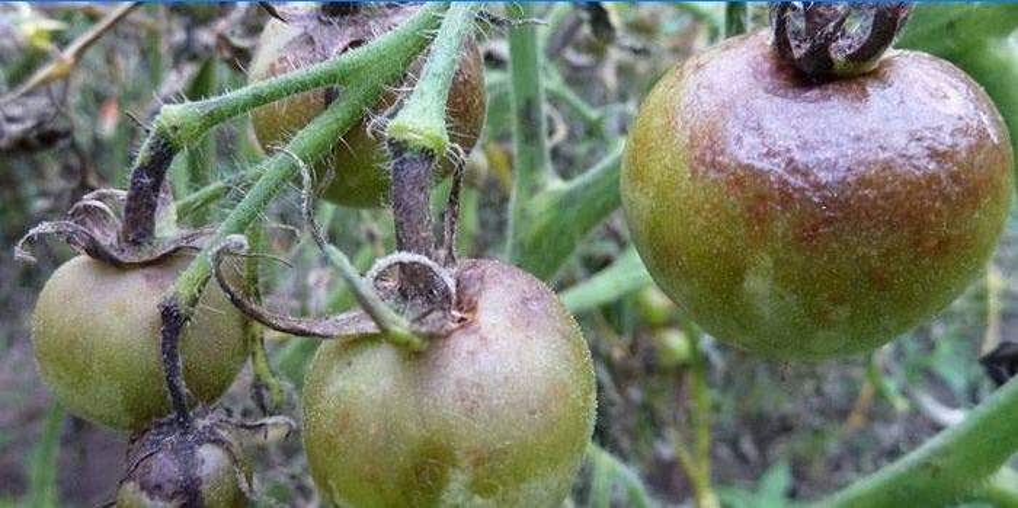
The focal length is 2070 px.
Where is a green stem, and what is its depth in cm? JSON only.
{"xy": [277, 179], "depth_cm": 33.5}
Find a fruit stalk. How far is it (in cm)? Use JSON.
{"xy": [413, 217], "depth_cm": 30.8}
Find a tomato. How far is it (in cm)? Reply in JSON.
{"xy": [813, 195], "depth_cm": 31.7}
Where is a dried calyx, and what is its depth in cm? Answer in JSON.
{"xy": [343, 320], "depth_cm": 31.5}
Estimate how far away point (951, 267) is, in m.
0.325
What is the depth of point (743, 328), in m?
0.333
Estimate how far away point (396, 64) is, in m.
0.347
